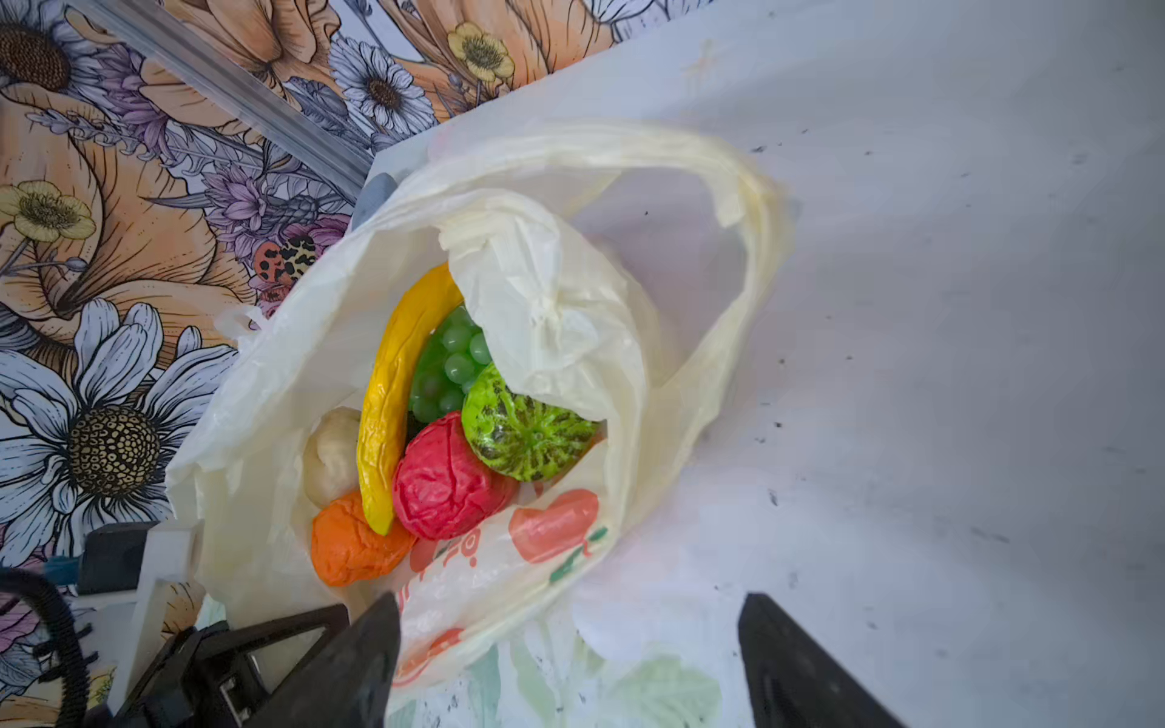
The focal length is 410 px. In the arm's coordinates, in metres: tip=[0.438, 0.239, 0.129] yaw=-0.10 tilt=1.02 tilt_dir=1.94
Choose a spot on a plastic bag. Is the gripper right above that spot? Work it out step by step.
Plastic bag: pixel (568, 302)
Going straight down, the gripper lands at: (721, 593)
Error right in the picture ~ -0.007 m
Error up in the picture ~ 0.089 m
Picture right, in the arm's axes = (cos(yaw), sin(yaw)) = (cos(-0.10), sin(-0.10)) = (0.995, -0.100)
Picture up, in the arm's axes = (-sin(yaw), cos(yaw)) = (0.100, 0.995)
Move = error right * picture right + error up * picture up = -0.007 * (0.995, -0.100) + 0.089 * (0.100, 0.995) = (0.002, 0.089) m
Goal = tip + move = (0.438, 0.239) + (0.002, 0.089) = (0.440, 0.328) m
Length of the move = sqrt(0.002**2 + 0.089**2) = 0.089 m
Lined up (within 0.02 m)? 0.089 >= 0.02, so no
